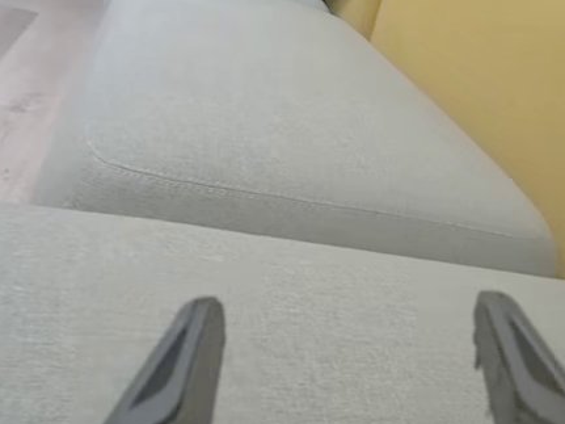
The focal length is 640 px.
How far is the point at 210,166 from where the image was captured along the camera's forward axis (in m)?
0.616

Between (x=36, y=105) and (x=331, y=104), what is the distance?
977mm

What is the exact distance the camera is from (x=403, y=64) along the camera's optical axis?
137.8 cm

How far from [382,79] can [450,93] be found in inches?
5.92

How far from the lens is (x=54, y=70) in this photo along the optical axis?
181.1 cm

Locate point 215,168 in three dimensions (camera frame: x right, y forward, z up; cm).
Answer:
(-6.1, 61.6, 4.0)

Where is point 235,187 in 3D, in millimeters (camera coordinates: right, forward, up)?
(-42, 610, 22)

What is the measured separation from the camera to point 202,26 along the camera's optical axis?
100.7cm

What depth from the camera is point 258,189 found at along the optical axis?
616 millimetres

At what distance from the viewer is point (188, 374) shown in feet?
0.283

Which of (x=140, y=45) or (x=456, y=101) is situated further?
(x=456, y=101)

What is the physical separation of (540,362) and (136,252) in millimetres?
331

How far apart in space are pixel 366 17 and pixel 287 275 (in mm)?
1416

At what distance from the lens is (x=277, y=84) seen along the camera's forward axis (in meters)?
0.819

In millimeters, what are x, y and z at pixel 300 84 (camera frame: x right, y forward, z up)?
(26, 844, 163)

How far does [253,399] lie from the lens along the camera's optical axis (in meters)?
0.286

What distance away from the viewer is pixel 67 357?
0.948ft

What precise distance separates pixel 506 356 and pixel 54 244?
0.337 m

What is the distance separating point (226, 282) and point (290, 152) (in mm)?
307
